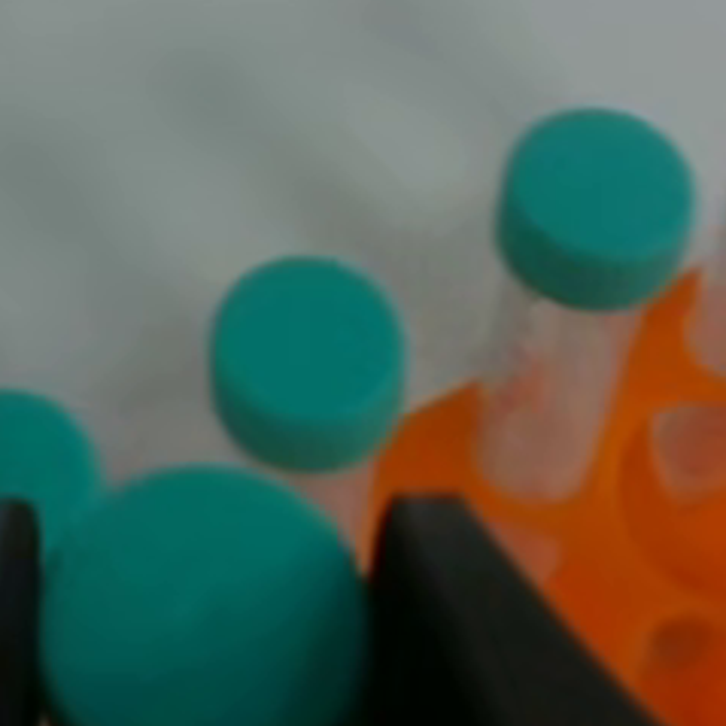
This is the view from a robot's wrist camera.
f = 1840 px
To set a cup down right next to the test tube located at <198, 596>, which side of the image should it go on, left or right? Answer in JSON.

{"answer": "left"}

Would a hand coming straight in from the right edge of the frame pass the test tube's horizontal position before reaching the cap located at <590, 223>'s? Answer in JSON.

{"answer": "no"}

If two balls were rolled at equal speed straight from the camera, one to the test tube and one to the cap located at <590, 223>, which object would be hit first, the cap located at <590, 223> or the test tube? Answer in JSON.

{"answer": "the test tube"}

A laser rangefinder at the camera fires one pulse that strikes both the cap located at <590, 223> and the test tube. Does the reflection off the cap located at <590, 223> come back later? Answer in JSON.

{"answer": "yes"}

